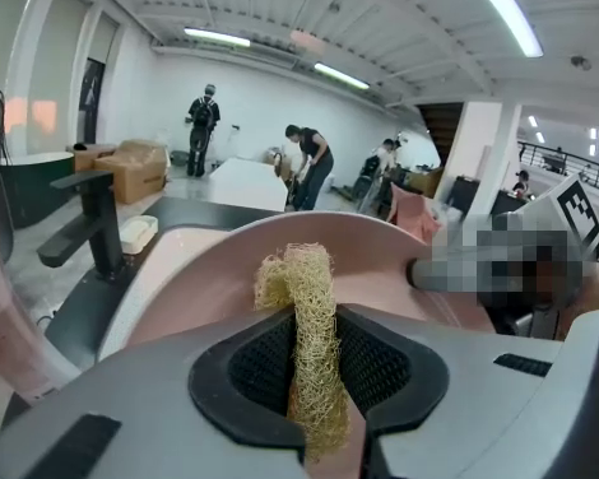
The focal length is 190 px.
Which object lies further away from the lens, point (288,150) or the loofah at (311,331)? point (288,150)
Which is farther out, point (423,77) or point (252,177)? point (423,77)
camera to point (360,47) distance pls
A rough figure will do. Say it as you would aloud. two hundred twenty-five centimetres
Farther one, point (426,98) or point (399,223)? point (426,98)
What's the distance to point (357,37) from the camera position? A rough figure will do. Say it as you would aloud. one hundred ninety-eight centimetres
